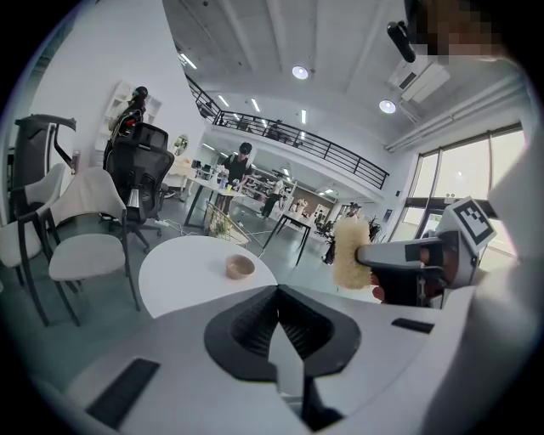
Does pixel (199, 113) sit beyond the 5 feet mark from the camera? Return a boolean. true
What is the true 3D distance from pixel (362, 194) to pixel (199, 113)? 19.4 feet
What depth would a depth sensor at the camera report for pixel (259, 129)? 15.5 feet
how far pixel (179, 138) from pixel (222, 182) 8.5 feet
